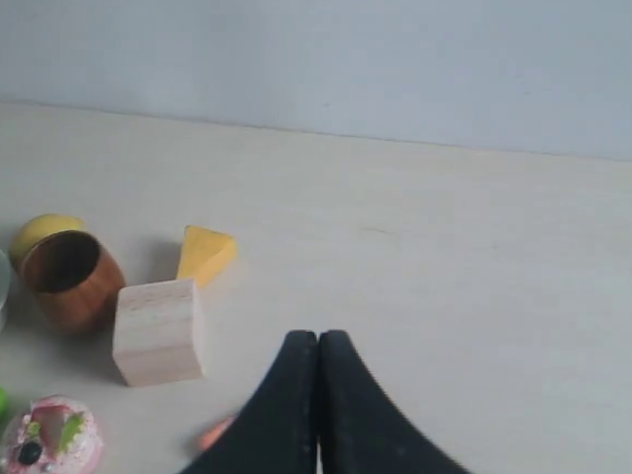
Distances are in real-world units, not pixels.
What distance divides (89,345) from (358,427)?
45.3 cm

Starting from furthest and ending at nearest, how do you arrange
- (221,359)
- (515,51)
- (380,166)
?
(380,166) > (515,51) > (221,359)

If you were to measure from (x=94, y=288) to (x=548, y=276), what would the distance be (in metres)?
0.408

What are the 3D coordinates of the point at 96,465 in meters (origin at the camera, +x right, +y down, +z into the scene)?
(-0.166, 0.174, 0.418)

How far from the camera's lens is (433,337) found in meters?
0.482

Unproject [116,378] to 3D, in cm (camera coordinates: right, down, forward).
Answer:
(-16.7, 11.9, 46.0)

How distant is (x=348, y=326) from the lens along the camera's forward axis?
0.490 meters

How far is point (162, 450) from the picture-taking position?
425 mm

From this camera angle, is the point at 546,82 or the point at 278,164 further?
the point at 278,164

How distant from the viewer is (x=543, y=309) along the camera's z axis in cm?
49.9

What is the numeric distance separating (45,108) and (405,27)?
0.458m

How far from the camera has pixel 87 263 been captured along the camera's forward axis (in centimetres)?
48.3

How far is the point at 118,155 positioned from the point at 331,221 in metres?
0.265

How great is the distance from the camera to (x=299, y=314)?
0.498 m

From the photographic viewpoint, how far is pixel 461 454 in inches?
16.62

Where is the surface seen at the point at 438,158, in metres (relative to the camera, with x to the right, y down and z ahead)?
(0.141, -0.091, 0.620)

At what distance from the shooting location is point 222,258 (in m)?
0.516

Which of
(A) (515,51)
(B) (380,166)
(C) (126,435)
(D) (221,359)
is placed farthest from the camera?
(B) (380,166)

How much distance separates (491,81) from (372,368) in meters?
0.316

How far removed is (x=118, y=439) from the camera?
430 mm

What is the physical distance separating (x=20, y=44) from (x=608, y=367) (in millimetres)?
695

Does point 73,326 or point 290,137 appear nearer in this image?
point 73,326

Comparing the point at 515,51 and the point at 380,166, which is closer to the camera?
the point at 515,51
